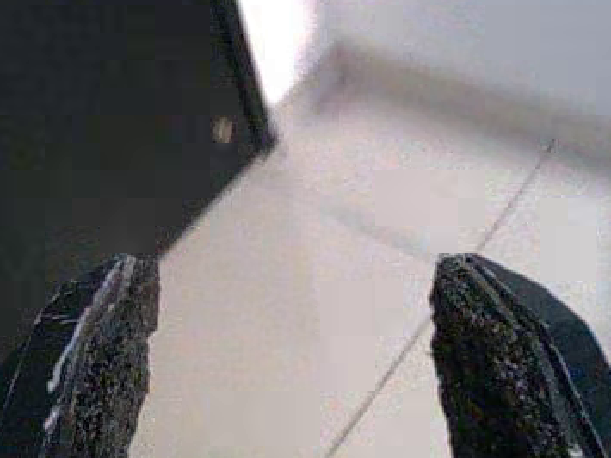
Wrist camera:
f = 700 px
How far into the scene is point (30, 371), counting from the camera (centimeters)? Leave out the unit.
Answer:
7.7
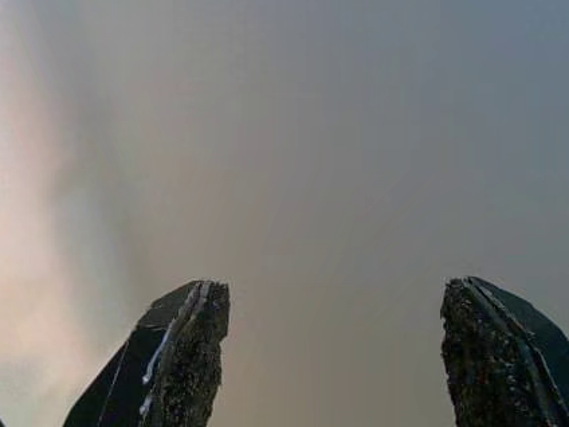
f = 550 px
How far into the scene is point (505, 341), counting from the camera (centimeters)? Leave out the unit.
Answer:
8.5
